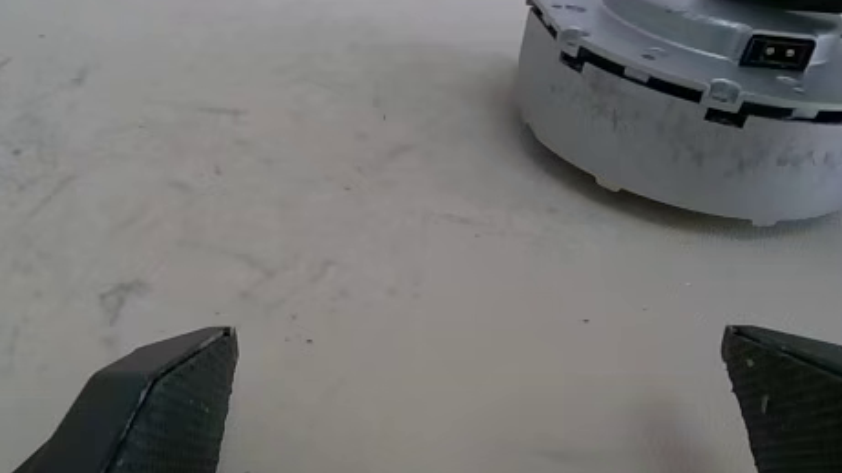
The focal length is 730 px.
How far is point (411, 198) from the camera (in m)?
0.171
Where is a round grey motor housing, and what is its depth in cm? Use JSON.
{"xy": [700, 101], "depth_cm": 15.7}
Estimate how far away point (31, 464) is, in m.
0.065
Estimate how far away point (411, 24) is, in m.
0.249
